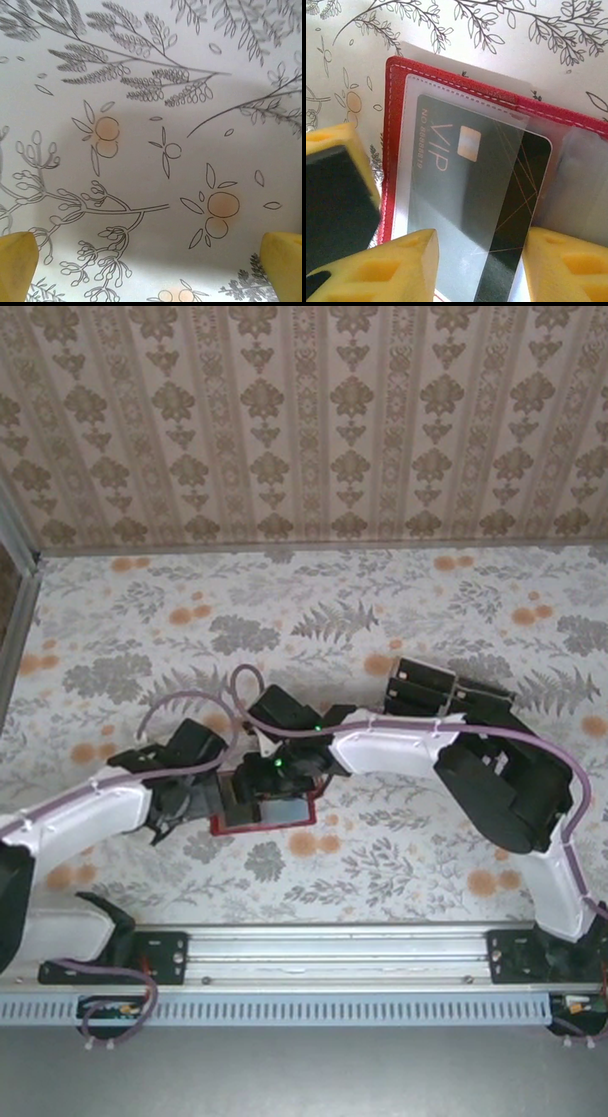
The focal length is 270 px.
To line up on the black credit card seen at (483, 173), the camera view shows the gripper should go up.
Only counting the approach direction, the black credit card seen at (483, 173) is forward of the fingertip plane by 1.3 cm.
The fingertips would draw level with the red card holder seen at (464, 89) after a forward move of 2.4 cm.
